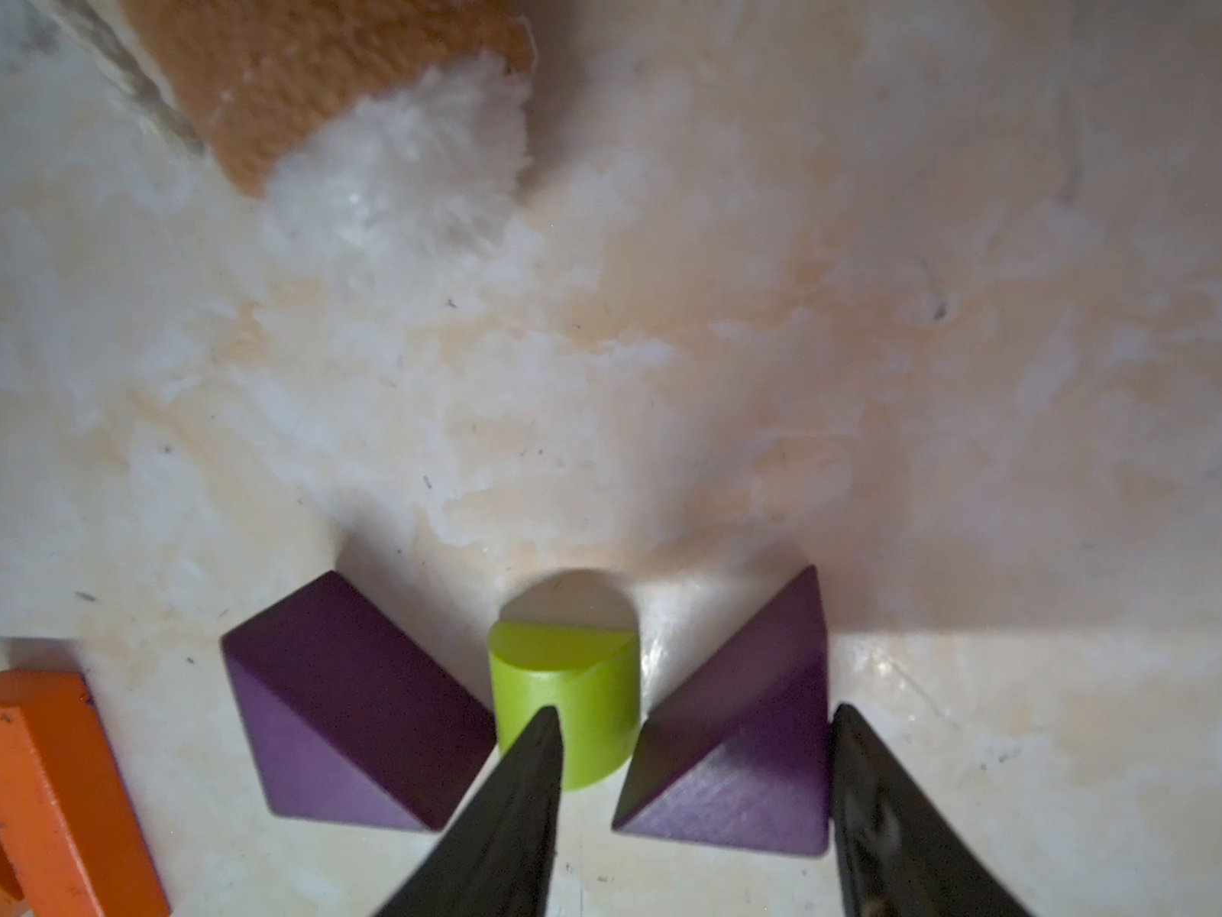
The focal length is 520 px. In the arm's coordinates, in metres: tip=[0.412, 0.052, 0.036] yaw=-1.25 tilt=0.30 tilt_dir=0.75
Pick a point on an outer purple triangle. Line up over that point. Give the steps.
Outer purple triangle: pixel (741, 754)
Where the gripper would land: (688, 735)
Error right in the image ≈ 0.010 m
Error up in the image ≈ 0.001 m
Image right, in the arm's axes = (cos(yaw), sin(yaw)) = (cos(-1.25), sin(-1.25)) = (0.315, -0.949)
Image up, in the arm's axes = (-sin(yaw), cos(yaw)) = (0.949, 0.315)
Move = error right × image right + error up × image up = 0.010 × (0.315, -0.949) + 0.001 × (0.949, 0.315) = (0.004, -0.009) m
New position = tip + move = (0.412, 0.052) + (0.004, -0.009) = (0.416, 0.043) m
Distance to move = √(0.004² + (-0.009)²) = 0.010 m
Lined up before moving (within 0.02 m)? 0.010 < 0.02, so yes
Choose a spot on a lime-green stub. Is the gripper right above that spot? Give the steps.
Lime-green stub: pixel (564, 698)
Where the gripper would land: (688, 735)
Error right in the image ≈ -0.028 m
Error up in the image ≈ 0.000 m
Image right, in the arm's axes = (cos(yaw), sin(yaw)) = (cos(-1.25), sin(-1.25)) = (0.315, -0.949)
Image up, in the arm's axes = (-sin(yaw), cos(yaw)) = (0.949, 0.315)
Move = error right × image right + error up × image up = -0.028 × (0.315, -0.949) + 0.000 × (0.949, 0.315) = (-0.009, 0.027) m
New position = tip + move = (0.412, 0.052) + (-0.009, 0.027) = (0.403, 0.079) m
Distance to move = √((-0.009)² + 0.027²) = 0.028 m
Lined up (within 0.02 m)? 0.028 ≥ 0.02, so no
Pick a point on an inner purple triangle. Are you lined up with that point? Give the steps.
Inner purple triangle: pixel (344, 714)
Where the gripper would land: (688, 735)
Error right in the image ≈ -0.075 m
Error up in the image ≈ -0.006 m, ignoring height (the point only appears above the landing spot because of the viewpoint)
Image right, in the arm's axes = (cos(yaw), sin(yaw)) = (cos(-1.25), sin(-1.25)) = (0.315, -0.949)
Image up, in the arm's axes = (-sin(yaw), cos(yaw)) = (0.949, 0.315)
Move = error right × image right + error up × image up = -0.075 × (0.315, -0.949) + (-0.006) × (0.949, 0.315) = (-0.029, 0.069) m
New position = tip + move = (0.412, 0.052) + (-0.029, 0.069) = (0.383, 0.121) m
Distance to move = √((-0.029)² + 0.069²) = 0.075 m
Lined up (within 0.02 m)? 0.075 ≥ 0.02, so no
